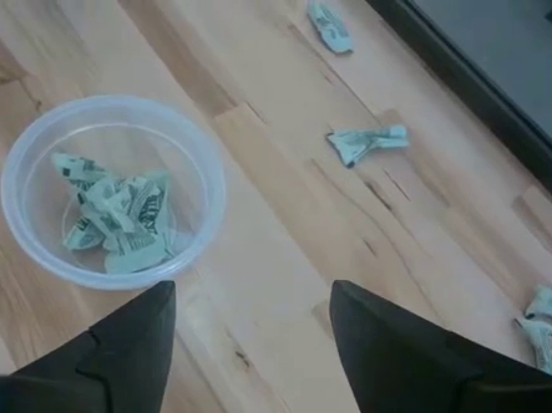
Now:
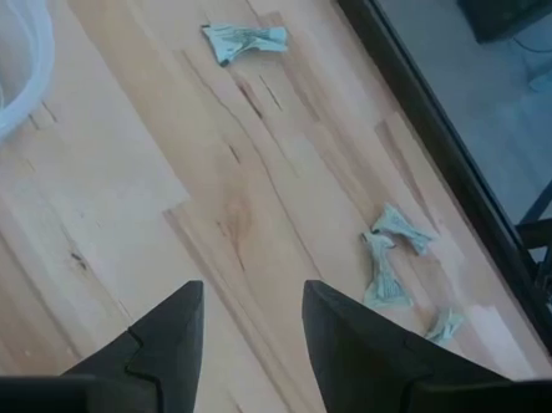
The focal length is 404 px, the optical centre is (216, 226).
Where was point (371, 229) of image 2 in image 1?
[525, 314]
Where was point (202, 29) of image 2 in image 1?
[327, 137]
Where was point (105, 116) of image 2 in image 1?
[253, 226]
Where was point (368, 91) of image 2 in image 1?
[497, 169]
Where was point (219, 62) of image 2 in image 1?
[346, 165]
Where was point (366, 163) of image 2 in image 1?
[508, 243]
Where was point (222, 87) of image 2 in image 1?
[350, 187]
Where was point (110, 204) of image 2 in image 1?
[264, 305]
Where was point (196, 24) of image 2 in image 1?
[321, 133]
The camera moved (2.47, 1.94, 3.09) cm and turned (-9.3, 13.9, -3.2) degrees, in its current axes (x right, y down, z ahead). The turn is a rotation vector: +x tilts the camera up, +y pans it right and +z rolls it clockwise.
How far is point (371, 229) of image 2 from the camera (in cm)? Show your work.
Match in image 1: (525, 314)
Lens distortion: small
With the camera's turn undone = (525, 314) rotated by (9.3, -13.9, 3.2) degrees = (384, 252)
Disparity in y = 252 − 229 = 23 px
Pixels from centre = 252 − 226 = 26 px
Depth = (focal length × move down − pixels from centre × move ahead) ÷ disparity = (404 × 1.94 − 26 × 3.09) ÷ 23 = (783.76 − 80.34) ÷ 23 = 703.42 ÷ 23 = 30.6 cm
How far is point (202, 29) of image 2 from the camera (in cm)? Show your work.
Match in image 1: (327, 137)
Lens distortion: small
With the camera's turn undone = (327, 137) rotated by (9.3, -13.9, 3.2) degrees = (236, 74)
Disparity in y = 74 − 29 = 45 px
Pixels from centre = 74 − 226 = -152 px
Depth = (focal length × move down − pixels from centre × move ahead) ÷ disparity = (404 × 1.94 − (-152) × 3.09) ÷ 45 = (783.76 − (-469.68)) ÷ 45 = 1253.44 ÷ 45 = 27.9 cm
